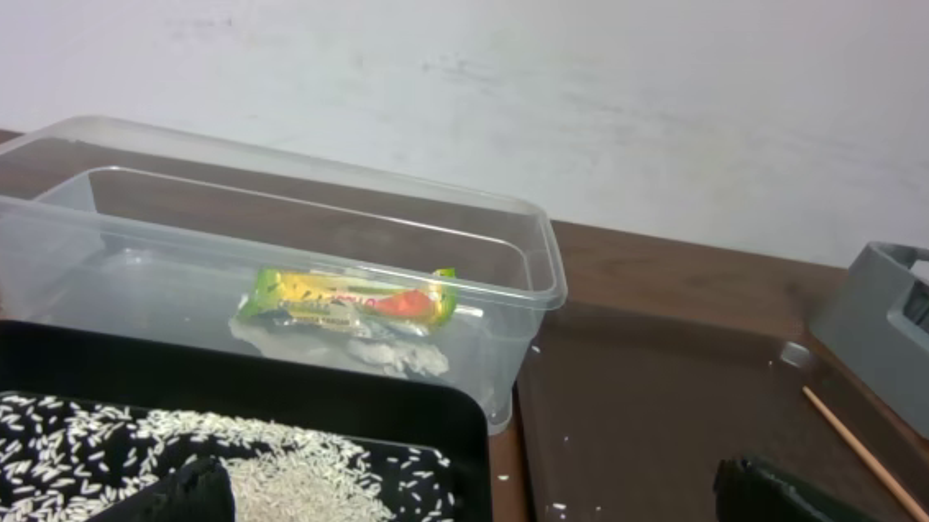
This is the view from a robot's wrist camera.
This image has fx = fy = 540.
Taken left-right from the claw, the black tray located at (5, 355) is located 238 millimetres left.
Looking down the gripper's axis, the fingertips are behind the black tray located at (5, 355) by 158 millimetres.
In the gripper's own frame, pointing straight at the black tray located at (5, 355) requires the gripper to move down.
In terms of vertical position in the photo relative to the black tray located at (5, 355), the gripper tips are further down.
